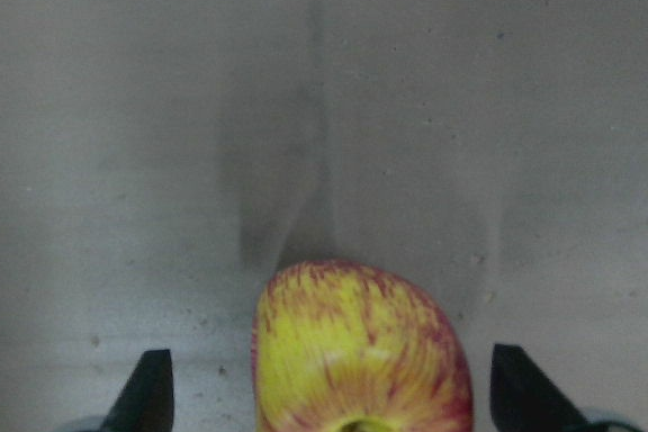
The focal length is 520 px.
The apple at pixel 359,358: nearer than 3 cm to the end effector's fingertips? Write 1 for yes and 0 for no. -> 0
